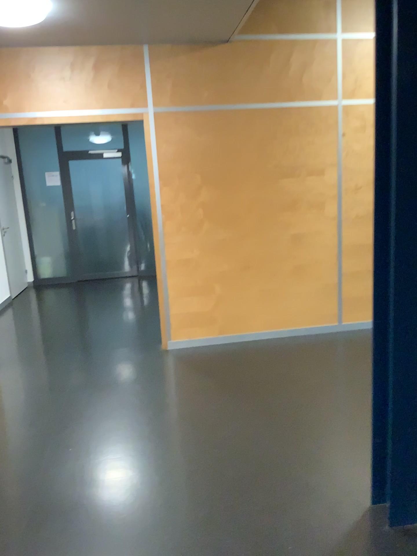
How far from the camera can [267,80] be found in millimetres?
3912

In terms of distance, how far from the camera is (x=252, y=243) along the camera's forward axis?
4.14 meters

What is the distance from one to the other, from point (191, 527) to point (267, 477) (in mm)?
524

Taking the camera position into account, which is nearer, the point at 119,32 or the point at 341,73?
the point at 119,32

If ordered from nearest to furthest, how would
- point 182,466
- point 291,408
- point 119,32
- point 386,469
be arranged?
point 386,469, point 182,466, point 291,408, point 119,32

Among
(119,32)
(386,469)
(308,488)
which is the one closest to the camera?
(386,469)

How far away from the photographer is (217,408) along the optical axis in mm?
3037

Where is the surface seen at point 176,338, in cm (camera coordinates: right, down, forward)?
(-29, 61, 422)

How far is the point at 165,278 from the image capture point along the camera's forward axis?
13.3 feet

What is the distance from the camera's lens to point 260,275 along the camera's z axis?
420 cm

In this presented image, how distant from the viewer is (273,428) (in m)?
2.75

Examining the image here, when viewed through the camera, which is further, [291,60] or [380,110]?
[291,60]

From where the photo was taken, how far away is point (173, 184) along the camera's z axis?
3.93m

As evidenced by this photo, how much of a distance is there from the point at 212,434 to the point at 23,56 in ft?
10.4

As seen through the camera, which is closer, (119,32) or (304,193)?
(119,32)

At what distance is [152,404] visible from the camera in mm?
3143

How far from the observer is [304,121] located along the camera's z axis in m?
4.02

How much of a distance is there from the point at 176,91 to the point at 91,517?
314cm

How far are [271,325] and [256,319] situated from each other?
0.16 m

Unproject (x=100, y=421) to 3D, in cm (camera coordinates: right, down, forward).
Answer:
(-69, 95, 293)

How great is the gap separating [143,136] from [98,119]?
388mm

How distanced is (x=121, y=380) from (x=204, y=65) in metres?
2.64

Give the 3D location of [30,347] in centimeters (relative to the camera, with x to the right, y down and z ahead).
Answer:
(-171, 73, 444)
